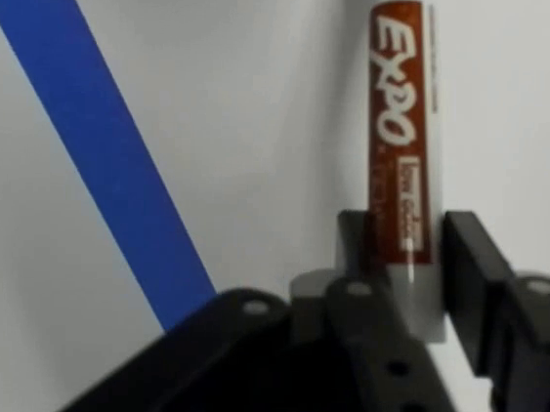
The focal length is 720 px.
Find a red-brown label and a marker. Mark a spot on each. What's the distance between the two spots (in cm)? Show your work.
Red-brown label: at (397, 28), depth ≈ 17.9 cm
Marker: at (405, 145), depth ≈ 17.3 cm
Offset across the image ≈ 3.0 cm
Depth offset = 17.9 - 17.3 = 0.6 cm
Straight-line distance = √(offset across the image² + depth offset²) = √(3.0² + 0.6²) = 3.1 cm
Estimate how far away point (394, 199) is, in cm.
17.0
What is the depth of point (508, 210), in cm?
24.6
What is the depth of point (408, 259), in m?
0.17
